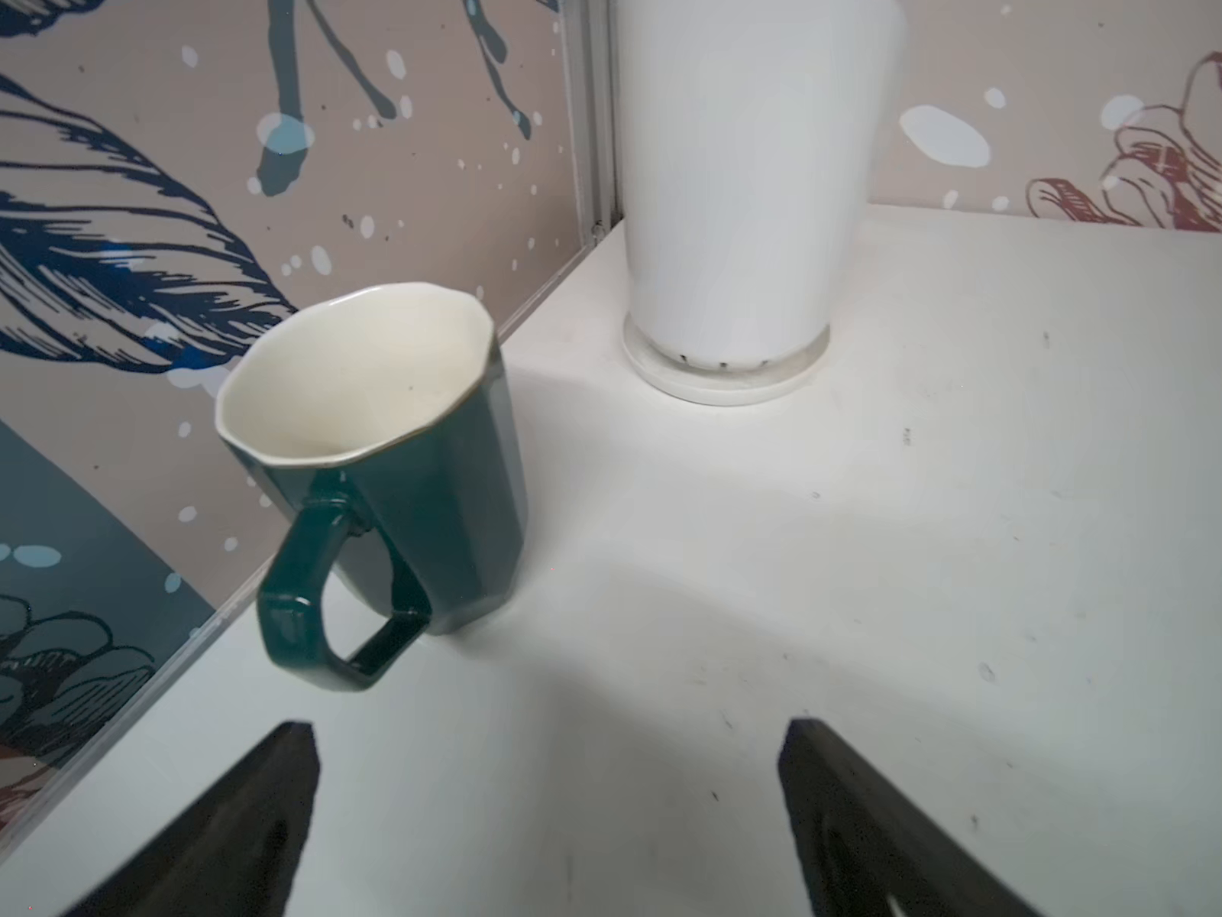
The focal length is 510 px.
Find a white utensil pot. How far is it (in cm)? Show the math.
Pixel: (730, 200)
Endpoints: (622, 202), (865, 202)
Span in the image = 865 − 622 = 243 px
True span ≈ 11.0 cm
Distance from the camera = focal length × true span ÷ span in the image = 510 × 11.0 ÷ 243 = 23.1 cm
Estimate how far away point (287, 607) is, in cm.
11.6
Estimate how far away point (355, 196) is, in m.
0.292
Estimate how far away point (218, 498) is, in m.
0.267
